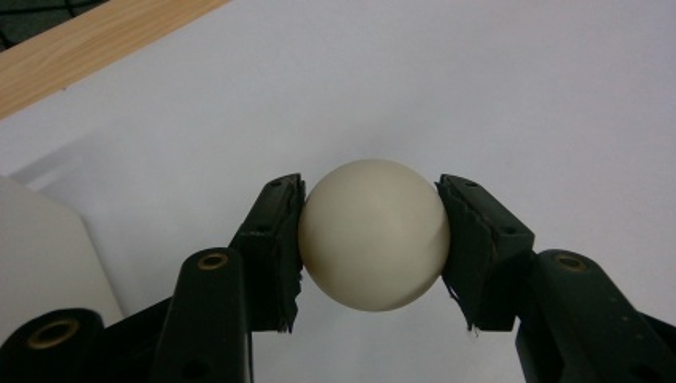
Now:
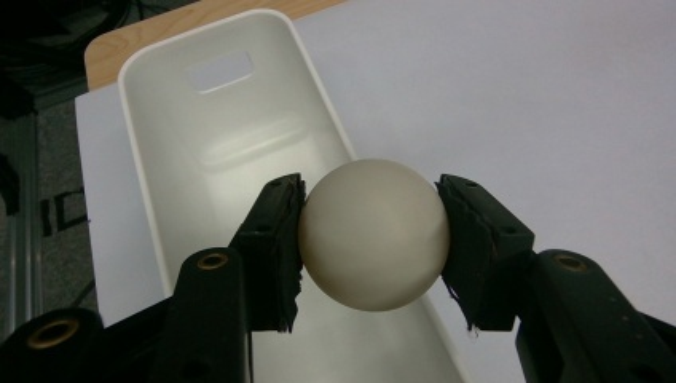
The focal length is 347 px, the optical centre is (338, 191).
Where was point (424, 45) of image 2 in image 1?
[227, 93]
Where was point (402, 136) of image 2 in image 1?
[201, 216]
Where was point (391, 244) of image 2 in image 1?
moved
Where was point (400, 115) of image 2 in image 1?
[199, 189]
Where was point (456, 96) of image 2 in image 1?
[263, 153]
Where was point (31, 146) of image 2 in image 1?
out of view
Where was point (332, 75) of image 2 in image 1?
[118, 150]
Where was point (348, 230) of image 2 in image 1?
moved
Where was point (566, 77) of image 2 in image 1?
[385, 108]
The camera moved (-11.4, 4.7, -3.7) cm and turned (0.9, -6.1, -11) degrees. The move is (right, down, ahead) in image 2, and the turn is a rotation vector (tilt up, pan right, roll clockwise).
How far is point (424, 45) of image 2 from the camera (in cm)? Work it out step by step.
Same point in image 1: (227, 93)
Lens distortion: small
Corrected for the turn = (227, 93) rotated by (-0.9, 6.1, 11) degrees = (286, 86)
Parallax in x = 286 − 424 = -138 px
Pixels from centre = 286 − 338 = -52 px
Depth = (focal length × move right − pixels from centre × move ahead) ÷ parallax = (347 × (-11.4) − (-52) × (-3.7)) ÷ (-138) = (-3955.8 − 192.4) ÷ (-138) = -4148.2 ÷ (-138) = 30.1 cm
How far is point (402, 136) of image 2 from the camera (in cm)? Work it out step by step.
Same point in image 1: (201, 216)
Lens distortion: small
Corrected for the turn = (201, 216) rotated by (-0.9, 6.1, 11) degrees = (239, 198)
Parallax in x = 239 − 402 = -163 px
Pixels from centre = 239 − 338 = -99 px
Depth = (focal length × move right − pixels from centre × move ahead) ÷ parallax = (347 × (-11.4) − (-99) × (-3.7)) ÷ (-163) = (-3955.8 − 366.3) ÷ (-163) = -4322.1 ÷ (-163) = 26.5 cm
